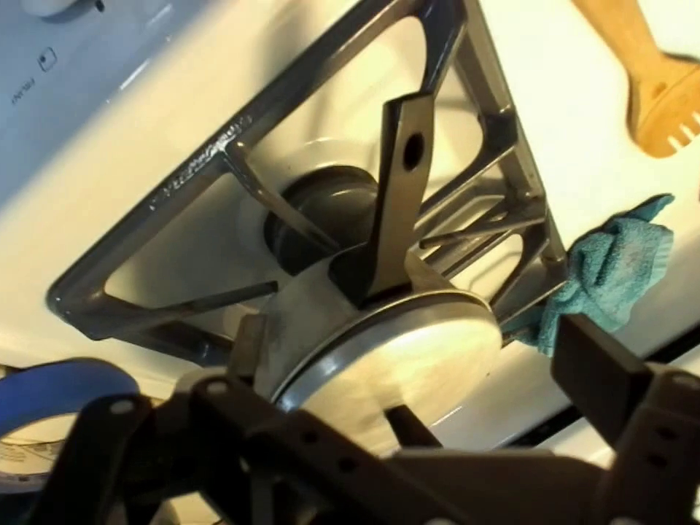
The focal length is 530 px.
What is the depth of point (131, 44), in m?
0.208
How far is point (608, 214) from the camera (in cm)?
47.6
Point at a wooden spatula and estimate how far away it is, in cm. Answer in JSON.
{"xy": [674, 103], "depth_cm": 37.8}
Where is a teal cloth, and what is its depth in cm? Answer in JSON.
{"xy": [620, 265], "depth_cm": 47.6}
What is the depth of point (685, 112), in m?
0.386
